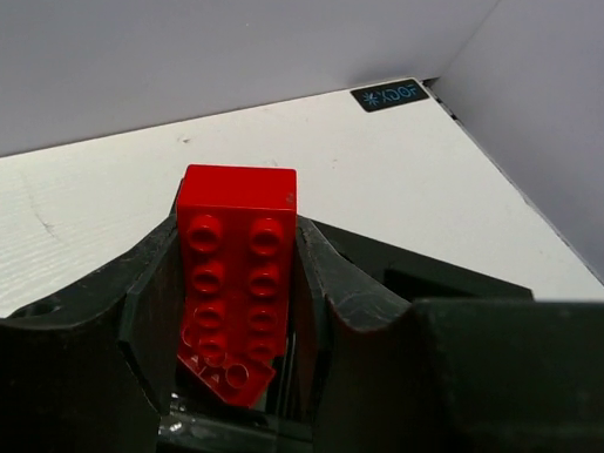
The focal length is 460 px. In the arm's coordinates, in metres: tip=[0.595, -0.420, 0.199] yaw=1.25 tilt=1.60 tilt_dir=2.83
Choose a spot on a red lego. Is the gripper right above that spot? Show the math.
Red lego: at (235, 211)
Where the gripper would land: (239, 227)
Offset right in the image ≈ -0.009 m
Offset up in the image ≈ -0.015 m, ignoring height (the point only appears above the landing spot because of the viewpoint)
Image right, in the arm's axes = (cos(yaw), sin(yaw)) = (cos(1.25), sin(1.25)) = (0.315, 0.949)
Image up, in the arm's axes = (-sin(yaw), cos(yaw)) = (-0.949, 0.315)
Move = offset right × image right + offset up × image up = -0.009 × (0.315, 0.949) + (-0.015) × (-0.949, 0.315) = (0.011, -0.013) m
Goal = tip + move = (0.595, -0.420) + (0.011, -0.013) = (0.606, -0.433) m
Length of the move = √(0.011² + (-0.013)²) = 0.017 m
Lined up (within 0.02 m)? 0.017 < 0.02, so yes
